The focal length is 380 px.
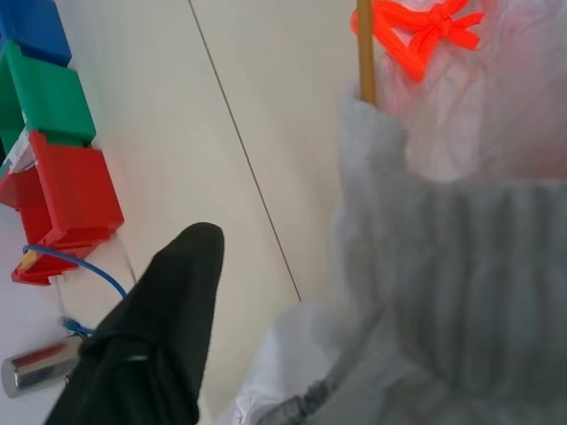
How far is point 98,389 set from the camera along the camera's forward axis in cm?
6.3

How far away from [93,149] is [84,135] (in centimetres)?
2.5

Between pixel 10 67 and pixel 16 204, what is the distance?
17.8 centimetres

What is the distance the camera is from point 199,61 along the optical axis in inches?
13.47

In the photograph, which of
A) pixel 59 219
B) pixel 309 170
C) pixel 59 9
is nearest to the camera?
pixel 309 170

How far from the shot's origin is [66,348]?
477 mm

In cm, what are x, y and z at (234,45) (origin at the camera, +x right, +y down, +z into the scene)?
(-4.2, -14.2, 31.8)

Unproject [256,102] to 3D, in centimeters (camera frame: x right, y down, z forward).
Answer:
(-2.2, -9.0, 30.8)

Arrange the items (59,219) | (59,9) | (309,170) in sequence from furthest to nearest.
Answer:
(59,9), (59,219), (309,170)

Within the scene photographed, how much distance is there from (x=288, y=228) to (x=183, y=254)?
0.213 m

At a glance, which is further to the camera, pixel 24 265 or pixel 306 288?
pixel 24 265

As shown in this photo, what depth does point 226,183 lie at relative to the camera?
32.7 centimetres

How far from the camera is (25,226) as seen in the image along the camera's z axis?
1.654 ft

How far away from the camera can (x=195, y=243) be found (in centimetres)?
8.8

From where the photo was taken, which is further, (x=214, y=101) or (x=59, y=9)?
(x=59, y=9)

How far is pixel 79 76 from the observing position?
19.68 inches

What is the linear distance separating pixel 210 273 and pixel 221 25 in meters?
0.301

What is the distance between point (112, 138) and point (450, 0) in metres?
0.400

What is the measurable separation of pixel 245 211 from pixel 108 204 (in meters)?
0.214

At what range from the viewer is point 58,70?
1.587ft

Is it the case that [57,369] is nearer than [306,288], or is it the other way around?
[306,288]

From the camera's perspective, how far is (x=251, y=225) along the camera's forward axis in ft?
1.024

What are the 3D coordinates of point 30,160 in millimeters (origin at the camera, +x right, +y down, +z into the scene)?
(-295, -61, 438)
